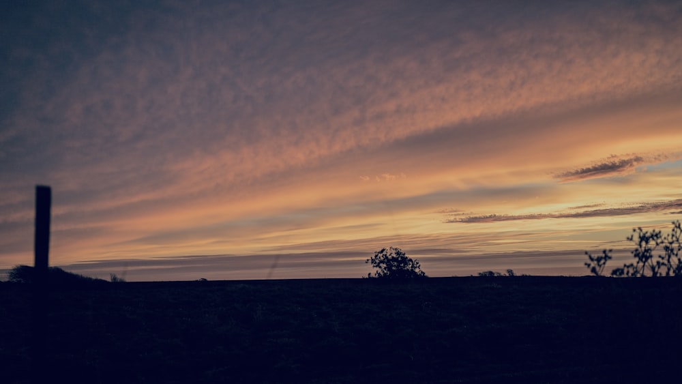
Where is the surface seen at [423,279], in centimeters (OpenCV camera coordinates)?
(710, 755, 3978)

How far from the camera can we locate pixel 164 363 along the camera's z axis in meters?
15.6

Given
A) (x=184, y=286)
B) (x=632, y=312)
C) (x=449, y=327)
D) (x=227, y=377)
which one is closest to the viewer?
(x=632, y=312)

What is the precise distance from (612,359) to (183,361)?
13395 mm

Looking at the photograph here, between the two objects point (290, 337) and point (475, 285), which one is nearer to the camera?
point (290, 337)

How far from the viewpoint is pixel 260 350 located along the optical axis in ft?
56.3

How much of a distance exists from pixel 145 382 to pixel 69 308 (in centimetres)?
1132

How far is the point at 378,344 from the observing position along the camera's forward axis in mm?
18062

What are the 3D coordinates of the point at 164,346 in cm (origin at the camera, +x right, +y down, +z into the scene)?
(-676, 591, 1758)

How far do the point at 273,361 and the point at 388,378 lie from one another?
14.5ft

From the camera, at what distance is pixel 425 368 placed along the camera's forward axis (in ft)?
47.7

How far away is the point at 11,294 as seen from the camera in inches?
985

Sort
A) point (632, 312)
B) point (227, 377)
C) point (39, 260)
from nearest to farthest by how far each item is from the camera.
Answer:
1. point (39, 260)
2. point (632, 312)
3. point (227, 377)

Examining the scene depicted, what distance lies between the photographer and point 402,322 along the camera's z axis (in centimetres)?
2116

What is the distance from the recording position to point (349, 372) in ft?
48.2

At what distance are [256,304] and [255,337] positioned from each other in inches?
231

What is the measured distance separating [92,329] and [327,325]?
32.5 feet

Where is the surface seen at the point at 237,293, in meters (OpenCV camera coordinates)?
(-6.28, 6.18, 27.98)

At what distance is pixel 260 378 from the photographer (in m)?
14.0

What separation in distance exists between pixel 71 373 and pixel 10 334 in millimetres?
6480

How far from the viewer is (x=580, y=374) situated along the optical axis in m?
12.8

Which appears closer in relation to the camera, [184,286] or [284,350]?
[284,350]

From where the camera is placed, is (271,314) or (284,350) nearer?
(284,350)
